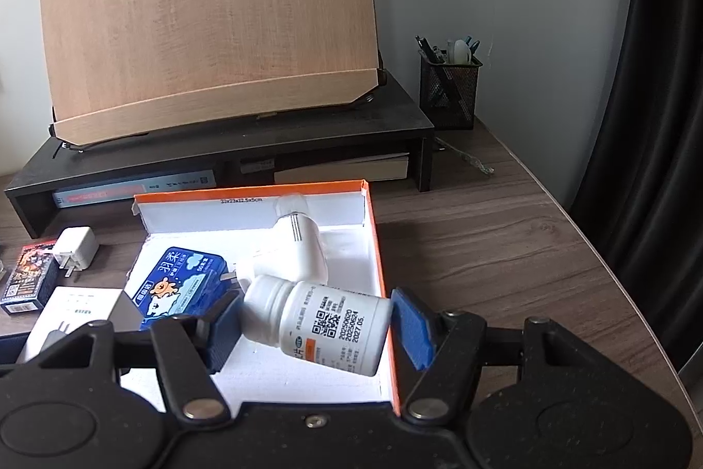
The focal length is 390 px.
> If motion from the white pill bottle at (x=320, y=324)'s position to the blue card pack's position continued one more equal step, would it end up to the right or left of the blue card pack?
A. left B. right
A. left
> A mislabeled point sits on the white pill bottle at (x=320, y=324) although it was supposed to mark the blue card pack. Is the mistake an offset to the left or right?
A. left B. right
B. right
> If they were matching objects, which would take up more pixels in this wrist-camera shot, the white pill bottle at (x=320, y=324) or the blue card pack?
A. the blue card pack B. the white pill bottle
B. the white pill bottle
